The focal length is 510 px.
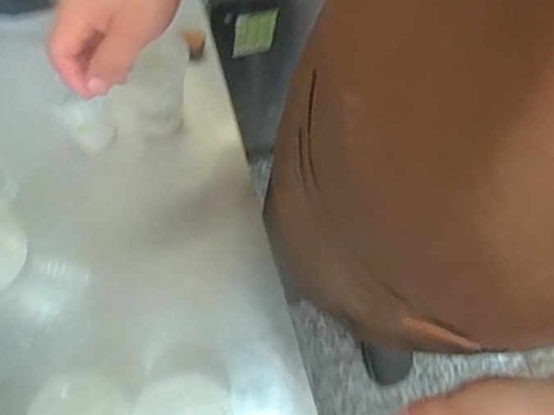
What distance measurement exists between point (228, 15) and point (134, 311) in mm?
556

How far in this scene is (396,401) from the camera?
136.5 centimetres

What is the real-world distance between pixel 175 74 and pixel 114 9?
203mm

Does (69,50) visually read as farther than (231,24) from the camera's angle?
No

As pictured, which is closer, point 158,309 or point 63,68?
point 63,68

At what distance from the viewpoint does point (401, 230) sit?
1.103ft

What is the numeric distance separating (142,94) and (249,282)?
26.0cm

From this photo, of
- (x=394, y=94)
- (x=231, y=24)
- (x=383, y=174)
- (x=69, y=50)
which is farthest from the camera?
(x=231, y=24)

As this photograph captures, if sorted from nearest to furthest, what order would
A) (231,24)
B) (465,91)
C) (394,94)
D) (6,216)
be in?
(465,91) < (394,94) < (6,216) < (231,24)

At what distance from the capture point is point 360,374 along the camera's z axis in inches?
53.76

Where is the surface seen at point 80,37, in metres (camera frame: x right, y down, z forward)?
(-0.153, -0.132, 0.384)

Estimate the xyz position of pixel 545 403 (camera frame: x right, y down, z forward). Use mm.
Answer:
(218, 161, 444)

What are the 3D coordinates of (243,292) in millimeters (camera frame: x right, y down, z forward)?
(-42, 104, 625)

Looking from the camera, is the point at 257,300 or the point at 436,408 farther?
the point at 257,300

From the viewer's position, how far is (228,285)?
24.73 inches

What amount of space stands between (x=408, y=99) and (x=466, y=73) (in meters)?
0.033

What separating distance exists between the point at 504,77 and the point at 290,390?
0.452m

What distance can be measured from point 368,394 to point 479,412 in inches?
37.08

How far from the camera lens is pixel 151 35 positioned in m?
0.398

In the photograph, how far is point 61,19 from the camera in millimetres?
375

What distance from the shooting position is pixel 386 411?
1.341 metres

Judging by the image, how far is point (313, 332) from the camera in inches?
54.97

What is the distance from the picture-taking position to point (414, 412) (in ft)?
1.621
